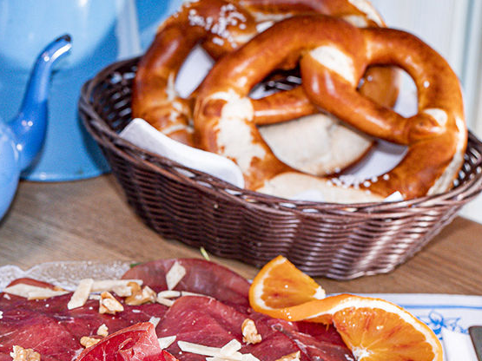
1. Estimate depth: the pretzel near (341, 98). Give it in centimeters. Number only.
83.5
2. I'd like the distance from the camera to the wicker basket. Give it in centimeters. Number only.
77.9
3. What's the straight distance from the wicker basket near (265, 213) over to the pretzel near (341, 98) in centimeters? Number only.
10.7
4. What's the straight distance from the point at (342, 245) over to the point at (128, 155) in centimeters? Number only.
14.0
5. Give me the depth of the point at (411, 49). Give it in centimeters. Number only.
84.4
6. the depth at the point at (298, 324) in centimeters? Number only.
74.0
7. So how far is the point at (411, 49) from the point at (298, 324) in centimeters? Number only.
21.7
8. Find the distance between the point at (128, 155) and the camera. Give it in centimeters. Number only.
81.1
